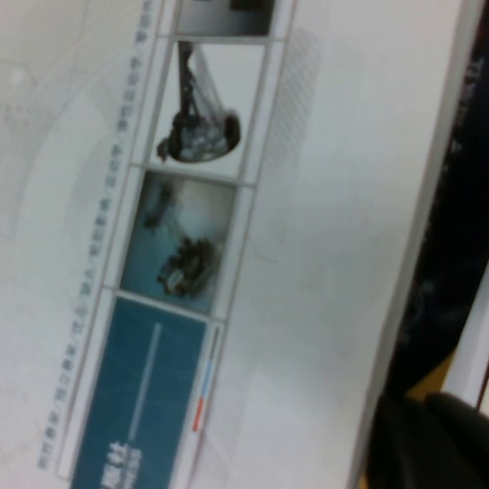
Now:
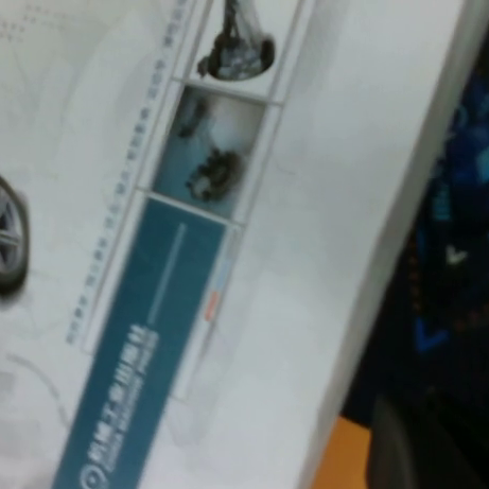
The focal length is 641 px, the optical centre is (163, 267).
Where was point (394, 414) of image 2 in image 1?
on the gripper
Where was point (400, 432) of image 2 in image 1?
on the gripper
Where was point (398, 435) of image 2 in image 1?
on the gripper
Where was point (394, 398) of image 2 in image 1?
on the gripper
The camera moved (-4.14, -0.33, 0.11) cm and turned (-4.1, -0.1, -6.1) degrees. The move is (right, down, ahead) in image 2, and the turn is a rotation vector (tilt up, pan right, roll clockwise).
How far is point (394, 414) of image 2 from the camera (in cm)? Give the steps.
Match in image 1: it moves with the camera, so can't triangulate
Depth: about 10.6 cm
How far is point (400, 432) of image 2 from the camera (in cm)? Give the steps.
Match in image 1: it moves with the camera, so can't triangulate
Depth: about 10.0 cm
